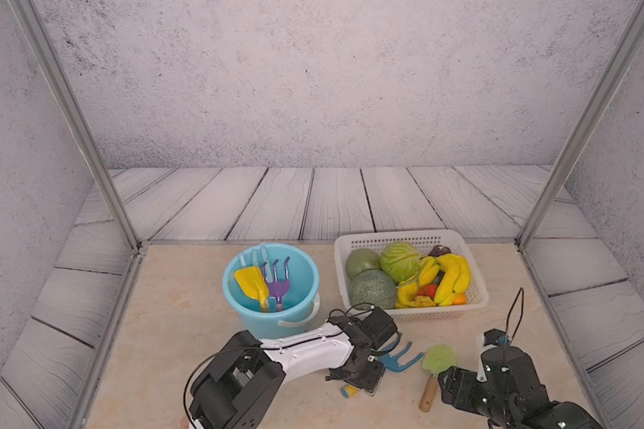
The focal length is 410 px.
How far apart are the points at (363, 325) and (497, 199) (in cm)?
65.0
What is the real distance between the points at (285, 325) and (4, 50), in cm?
73.3
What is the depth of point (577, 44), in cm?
85.7
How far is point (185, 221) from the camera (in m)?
1.215
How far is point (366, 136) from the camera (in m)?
1.011
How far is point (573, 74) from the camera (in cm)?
90.5
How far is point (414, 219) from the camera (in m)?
1.209
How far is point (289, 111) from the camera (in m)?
0.967
